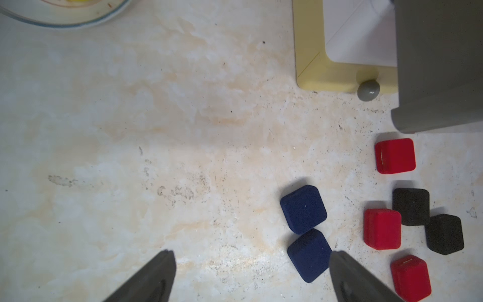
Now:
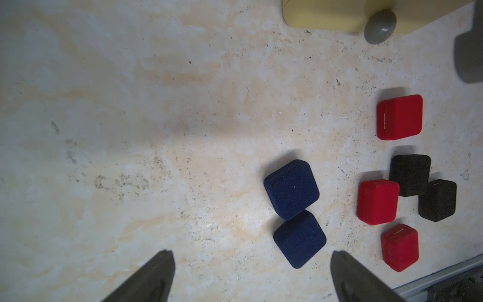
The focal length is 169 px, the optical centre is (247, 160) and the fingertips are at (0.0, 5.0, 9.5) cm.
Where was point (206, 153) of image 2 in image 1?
[237, 175]
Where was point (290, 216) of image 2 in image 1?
[302, 231]
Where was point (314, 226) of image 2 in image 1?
[323, 244]
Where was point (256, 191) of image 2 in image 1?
[274, 208]
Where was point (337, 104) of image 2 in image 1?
[340, 143]
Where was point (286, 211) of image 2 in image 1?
[298, 226]
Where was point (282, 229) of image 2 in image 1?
[295, 244]
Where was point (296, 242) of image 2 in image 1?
[307, 257]
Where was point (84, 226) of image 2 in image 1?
[145, 223]
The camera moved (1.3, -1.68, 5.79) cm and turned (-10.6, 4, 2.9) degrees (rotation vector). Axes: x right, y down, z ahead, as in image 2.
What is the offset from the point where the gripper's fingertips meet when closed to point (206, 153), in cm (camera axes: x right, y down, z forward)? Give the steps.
Same point in image 1: (237, 175)
Lens distortion: small
With the camera's turn undone = (237, 175) rotated by (10.6, -4, -2.9) degrees = (225, 144)
Shift in x = 225 - 206 = 19 px
Pixels from centre = 225 - 247 = -22 px
Depth = (focal length * move right - pixels from centre * move ahead) / shift = (169 * 1.3 - (-22) * 5.79) / 19 = (219.7 - (-127.38)) / 19 = 347.08 / 19 = 18.3 cm
Right of the camera = (x - centre x) * depth / focal length = (206 - 247) * 18.3 / 169 = -4.4 cm
Down from the camera = (y - centre y) * depth / focal length = (153 - 160) * 18.3 / 169 = -0.8 cm
Offset = (right, down, depth) - fingertips = (-4.4, -0.8, 18.3) - (0.0, 5.0, 9.5) = (-4.4, -5.8, 8.8) cm
Between the fingers? no
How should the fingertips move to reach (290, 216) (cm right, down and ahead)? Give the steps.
Same point in image 1: (302, 231)
Lens distortion: small
With the camera's turn undone = (302, 231) rotated by (10.6, -4, -2.9) degrees = (289, 193)
Shift in y = 193 - 216 = -23 px
Pixels from centre = 193 - 160 = 33 px
Depth = (focal length * move down - pixels from centre * move ahead) / shift = (169 * (-1.68) - 33 * 5.79) / (-23) = (-283.92 - 191.07) / (-23) = -474.99 / (-23) = 20.7 cm
Right of the camera ~ 5.3 cm
Down from the camera ~ 6.4 cm
Offset = (right, down, depth) - fingertips = (5.3, 6.4, 20.7) - (0.0, 5.0, 9.5) = (5.3, 1.4, 11.2) cm
Between the fingers? no
